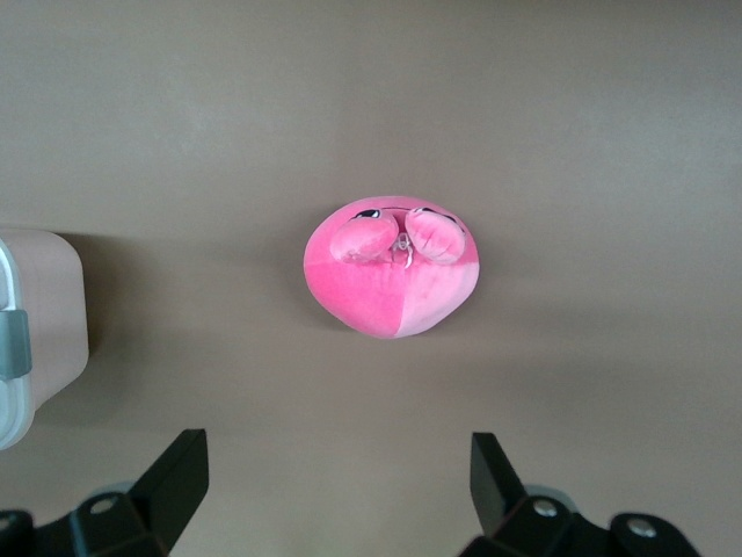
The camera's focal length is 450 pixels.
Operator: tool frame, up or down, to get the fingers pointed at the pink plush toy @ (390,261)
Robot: up
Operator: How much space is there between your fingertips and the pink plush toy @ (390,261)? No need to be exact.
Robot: roughly 24 cm
